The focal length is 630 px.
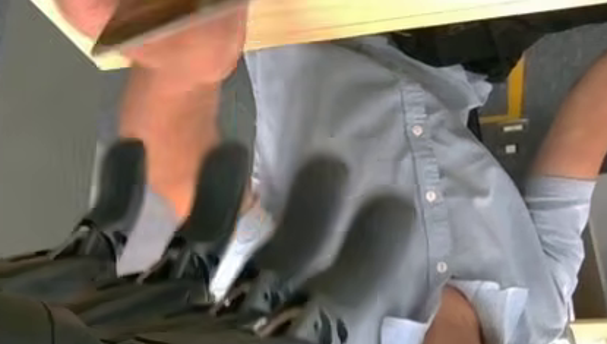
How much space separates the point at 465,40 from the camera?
667 millimetres

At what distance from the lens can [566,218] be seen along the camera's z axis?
0.650 m

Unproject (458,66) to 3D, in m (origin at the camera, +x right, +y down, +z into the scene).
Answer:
(0.175, -0.119, 0.716)

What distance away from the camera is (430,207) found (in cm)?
62.8

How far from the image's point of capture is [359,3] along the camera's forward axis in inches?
18.81

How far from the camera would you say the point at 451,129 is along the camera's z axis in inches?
26.53

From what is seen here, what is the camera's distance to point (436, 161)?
0.645 metres

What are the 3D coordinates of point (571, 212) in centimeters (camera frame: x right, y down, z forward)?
(27.4, 4.2, 64.9)

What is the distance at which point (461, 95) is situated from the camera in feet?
2.394

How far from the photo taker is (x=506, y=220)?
2.084 feet

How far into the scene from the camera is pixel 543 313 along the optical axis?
0.617 meters
